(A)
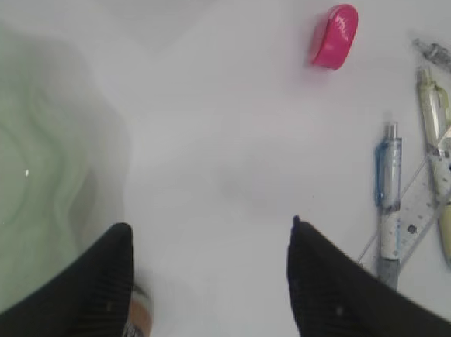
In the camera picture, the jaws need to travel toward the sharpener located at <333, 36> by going up.
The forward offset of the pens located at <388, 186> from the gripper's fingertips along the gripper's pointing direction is 139 millimeters.
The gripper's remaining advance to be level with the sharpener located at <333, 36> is 148 millimeters.
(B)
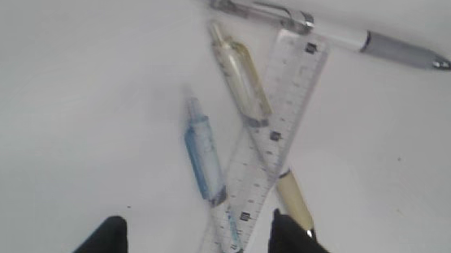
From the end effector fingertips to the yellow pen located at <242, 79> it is 113 millimeters.
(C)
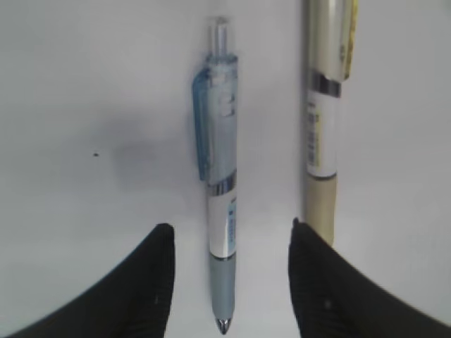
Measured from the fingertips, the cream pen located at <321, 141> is 50 millimeters away.
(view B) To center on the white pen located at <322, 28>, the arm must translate right.
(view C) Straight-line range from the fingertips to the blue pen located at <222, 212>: 22 millimeters.
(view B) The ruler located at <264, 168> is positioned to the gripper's right.
